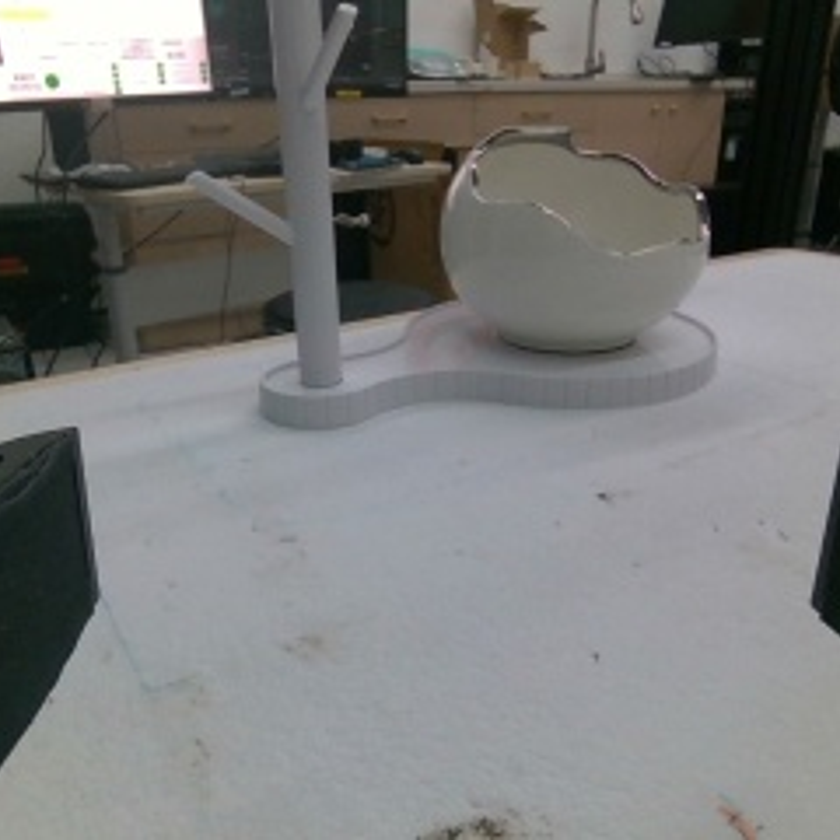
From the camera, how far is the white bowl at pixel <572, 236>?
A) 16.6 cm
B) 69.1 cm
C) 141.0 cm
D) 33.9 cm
D
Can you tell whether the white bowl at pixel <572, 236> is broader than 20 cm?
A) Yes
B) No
B
